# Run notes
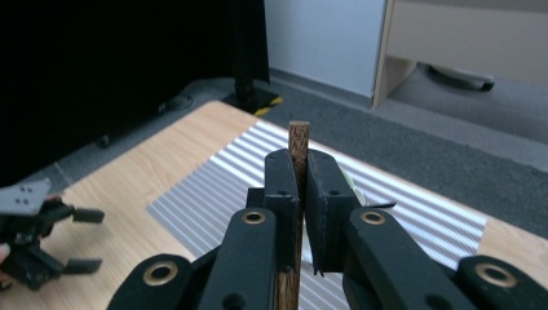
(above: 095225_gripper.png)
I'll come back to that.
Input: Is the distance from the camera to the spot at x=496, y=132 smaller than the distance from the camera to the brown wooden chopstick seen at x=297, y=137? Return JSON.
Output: {"value": false}
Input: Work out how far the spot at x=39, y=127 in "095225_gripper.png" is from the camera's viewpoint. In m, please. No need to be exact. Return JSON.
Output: {"value_m": 1.3}
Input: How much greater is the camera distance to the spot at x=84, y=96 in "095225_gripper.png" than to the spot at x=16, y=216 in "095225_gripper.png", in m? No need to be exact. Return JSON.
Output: {"value_m": 1.0}
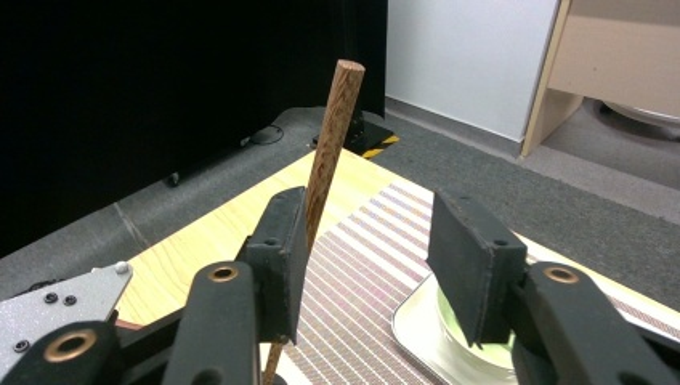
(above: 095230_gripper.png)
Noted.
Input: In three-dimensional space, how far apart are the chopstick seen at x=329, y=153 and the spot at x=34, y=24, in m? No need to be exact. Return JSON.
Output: {"value_m": 1.3}
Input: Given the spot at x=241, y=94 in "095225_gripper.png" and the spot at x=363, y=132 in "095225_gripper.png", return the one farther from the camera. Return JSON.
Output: {"value": "spot at x=241, y=94 in \"095225_gripper.png\""}
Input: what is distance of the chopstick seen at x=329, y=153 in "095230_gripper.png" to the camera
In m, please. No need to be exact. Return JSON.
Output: {"value_m": 0.1}
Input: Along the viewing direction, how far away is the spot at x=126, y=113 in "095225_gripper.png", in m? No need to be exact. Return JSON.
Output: {"value_m": 1.6}
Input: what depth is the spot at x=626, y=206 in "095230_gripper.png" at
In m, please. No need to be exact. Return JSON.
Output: {"value_m": 1.2}
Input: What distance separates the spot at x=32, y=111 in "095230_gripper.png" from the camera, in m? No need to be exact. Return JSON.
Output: {"value_m": 1.1}
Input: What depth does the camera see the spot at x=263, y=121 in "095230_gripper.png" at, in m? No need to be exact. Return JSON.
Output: {"value_m": 1.7}
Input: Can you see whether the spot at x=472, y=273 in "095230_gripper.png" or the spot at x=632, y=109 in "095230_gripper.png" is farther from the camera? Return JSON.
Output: {"value": "spot at x=632, y=109 in \"095230_gripper.png\""}
